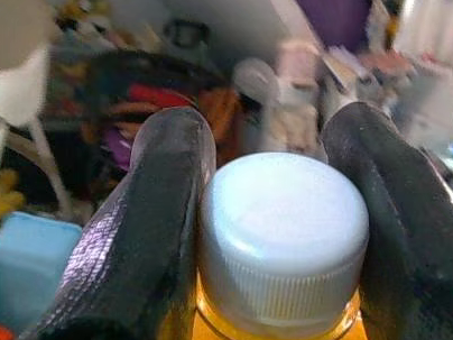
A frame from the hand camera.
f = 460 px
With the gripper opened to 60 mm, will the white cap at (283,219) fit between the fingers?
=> Yes
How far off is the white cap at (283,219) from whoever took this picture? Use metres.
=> It's roughly 0.069 m from the lens.
